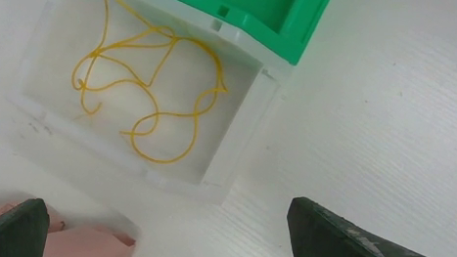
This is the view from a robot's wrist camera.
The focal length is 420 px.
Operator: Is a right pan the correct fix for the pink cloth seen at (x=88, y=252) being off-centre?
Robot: no
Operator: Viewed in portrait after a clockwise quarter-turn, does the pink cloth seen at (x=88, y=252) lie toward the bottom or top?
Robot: top
